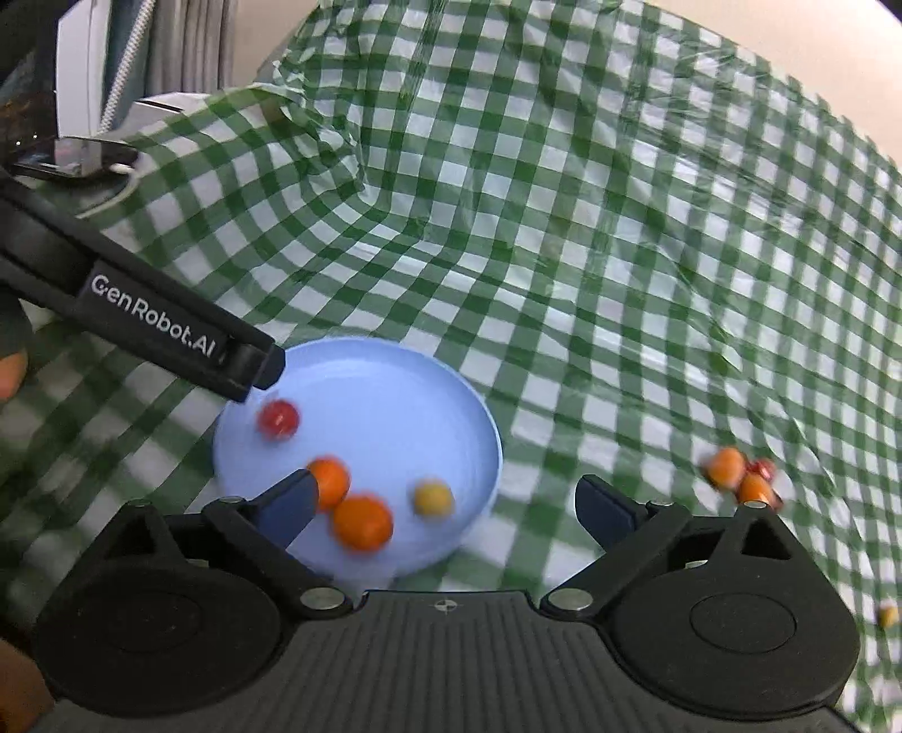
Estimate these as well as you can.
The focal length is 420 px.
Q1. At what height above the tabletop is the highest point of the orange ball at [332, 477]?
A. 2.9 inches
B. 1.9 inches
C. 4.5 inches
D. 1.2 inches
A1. D

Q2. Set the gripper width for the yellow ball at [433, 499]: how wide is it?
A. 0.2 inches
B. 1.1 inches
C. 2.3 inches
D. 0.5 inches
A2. B

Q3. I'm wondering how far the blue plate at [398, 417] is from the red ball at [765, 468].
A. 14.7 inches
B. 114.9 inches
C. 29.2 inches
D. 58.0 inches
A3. A

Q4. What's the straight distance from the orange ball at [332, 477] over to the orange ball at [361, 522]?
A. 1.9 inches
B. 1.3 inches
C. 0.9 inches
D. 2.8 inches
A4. B

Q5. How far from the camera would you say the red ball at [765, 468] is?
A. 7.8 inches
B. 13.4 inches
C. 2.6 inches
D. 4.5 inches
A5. B

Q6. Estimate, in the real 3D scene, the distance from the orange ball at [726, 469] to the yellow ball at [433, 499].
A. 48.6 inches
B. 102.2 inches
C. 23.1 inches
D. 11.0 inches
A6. D

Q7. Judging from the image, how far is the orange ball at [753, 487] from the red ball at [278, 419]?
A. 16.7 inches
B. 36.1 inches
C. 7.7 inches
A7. A

